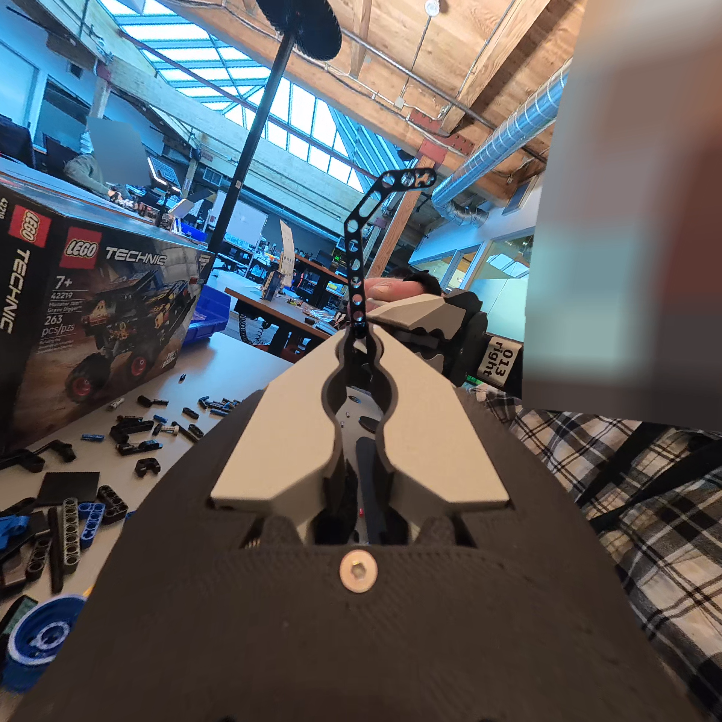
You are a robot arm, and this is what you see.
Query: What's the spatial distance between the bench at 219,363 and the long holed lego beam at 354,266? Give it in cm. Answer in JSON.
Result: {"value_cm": 51.1}
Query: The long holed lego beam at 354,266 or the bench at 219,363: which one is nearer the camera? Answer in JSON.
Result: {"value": "long holed lego beam"}
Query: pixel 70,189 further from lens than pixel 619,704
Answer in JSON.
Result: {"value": true}
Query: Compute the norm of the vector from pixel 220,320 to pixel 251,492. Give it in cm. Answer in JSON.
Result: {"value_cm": 66.9}
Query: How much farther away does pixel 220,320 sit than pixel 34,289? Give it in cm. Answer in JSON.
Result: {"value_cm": 45.7}
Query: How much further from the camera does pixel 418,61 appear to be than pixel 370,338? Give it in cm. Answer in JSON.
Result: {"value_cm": 315.8}
